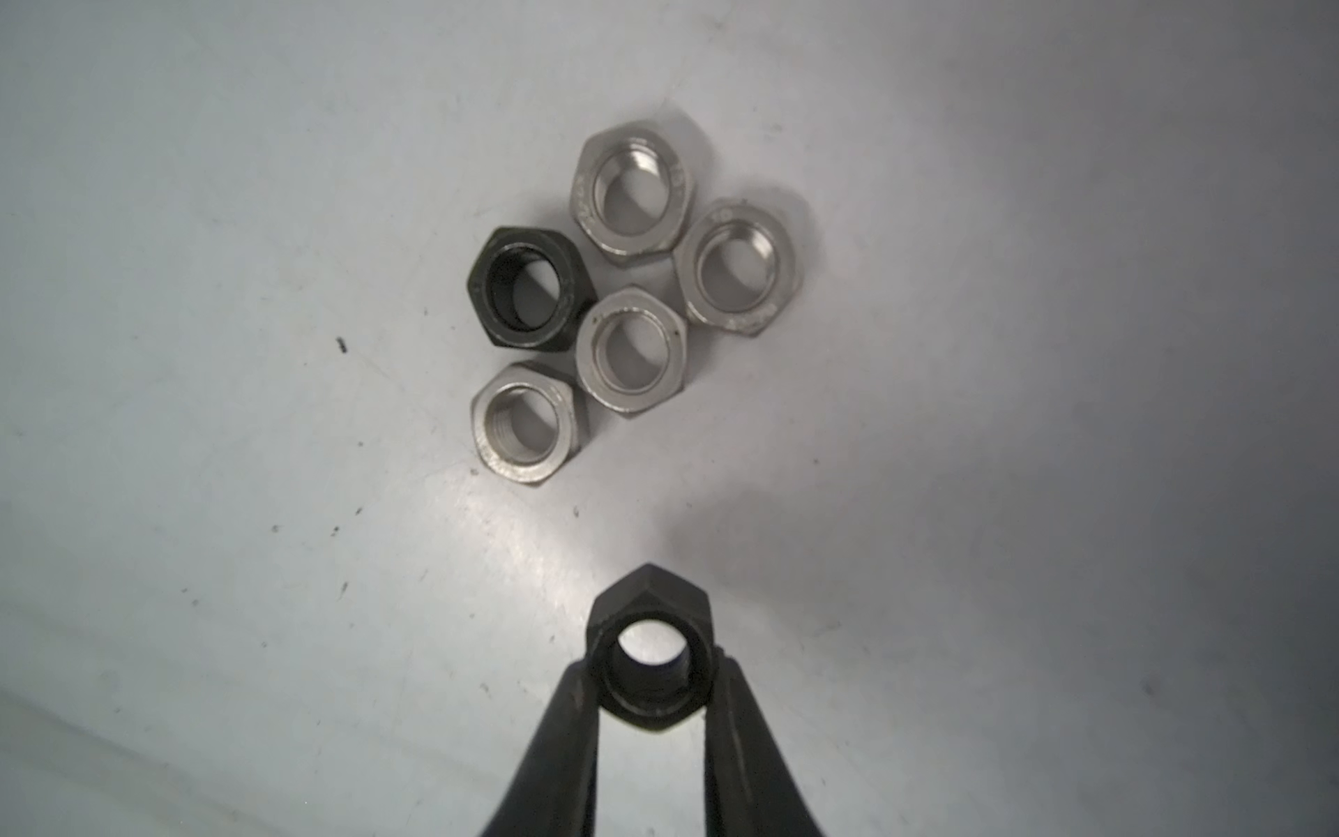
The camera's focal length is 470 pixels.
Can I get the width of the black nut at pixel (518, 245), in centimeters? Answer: around 2.5 centimeters
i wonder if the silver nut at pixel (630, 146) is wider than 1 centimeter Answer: yep
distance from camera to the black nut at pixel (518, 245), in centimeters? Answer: around 9.2 centimeters
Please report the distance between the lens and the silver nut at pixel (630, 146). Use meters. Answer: around 0.094 meters
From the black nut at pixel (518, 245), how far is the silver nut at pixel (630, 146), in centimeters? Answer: around 2.9 centimeters
